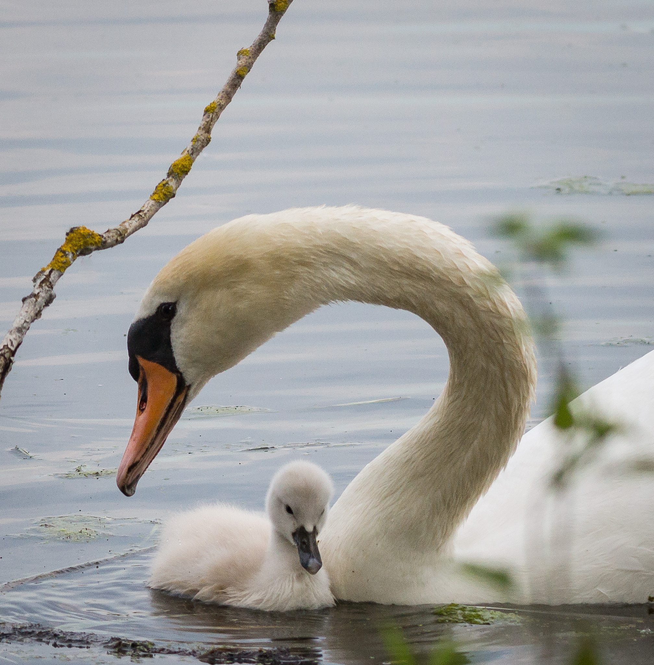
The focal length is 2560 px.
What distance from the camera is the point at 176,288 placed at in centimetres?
841

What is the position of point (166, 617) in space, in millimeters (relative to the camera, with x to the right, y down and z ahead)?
(-567, 1001, 9008)

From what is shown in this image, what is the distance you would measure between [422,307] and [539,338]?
5.05 m

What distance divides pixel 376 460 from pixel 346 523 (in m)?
0.35

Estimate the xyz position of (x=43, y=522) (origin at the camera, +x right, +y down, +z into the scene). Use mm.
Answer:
(-1195, 799, 10781)

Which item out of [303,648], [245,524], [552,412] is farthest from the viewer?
[245,524]

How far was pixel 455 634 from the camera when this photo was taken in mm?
8500

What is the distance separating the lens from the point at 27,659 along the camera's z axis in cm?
816

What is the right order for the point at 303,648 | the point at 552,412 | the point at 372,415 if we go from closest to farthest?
1. the point at 552,412
2. the point at 303,648
3. the point at 372,415

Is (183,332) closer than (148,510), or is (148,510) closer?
(183,332)

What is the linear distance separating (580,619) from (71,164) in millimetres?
16028

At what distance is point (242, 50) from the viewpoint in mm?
7223

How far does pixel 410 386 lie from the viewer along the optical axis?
14047mm

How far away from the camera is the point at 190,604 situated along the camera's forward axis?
30.7 ft

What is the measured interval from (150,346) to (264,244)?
58 cm

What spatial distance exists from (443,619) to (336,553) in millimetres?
796

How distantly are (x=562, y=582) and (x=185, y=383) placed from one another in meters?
1.46

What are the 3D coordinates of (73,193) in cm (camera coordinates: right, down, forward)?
(-214, -117, 2161)

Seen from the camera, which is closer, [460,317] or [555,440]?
[555,440]

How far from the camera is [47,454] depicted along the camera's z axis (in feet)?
40.7

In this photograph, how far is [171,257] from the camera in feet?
58.6

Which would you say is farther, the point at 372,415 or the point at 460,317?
the point at 372,415

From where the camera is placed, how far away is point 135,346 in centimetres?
862
